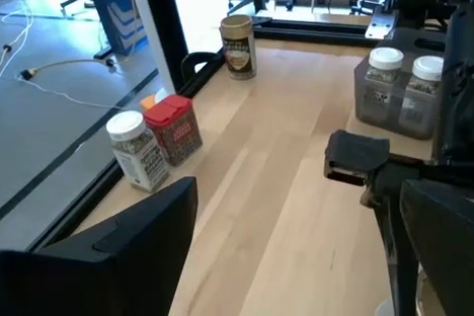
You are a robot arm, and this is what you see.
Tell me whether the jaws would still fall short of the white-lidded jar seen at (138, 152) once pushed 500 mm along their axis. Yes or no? No
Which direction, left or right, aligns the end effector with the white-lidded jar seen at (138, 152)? Left!
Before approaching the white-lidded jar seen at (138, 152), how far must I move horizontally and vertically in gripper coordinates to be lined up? Left 164 mm, down 101 mm
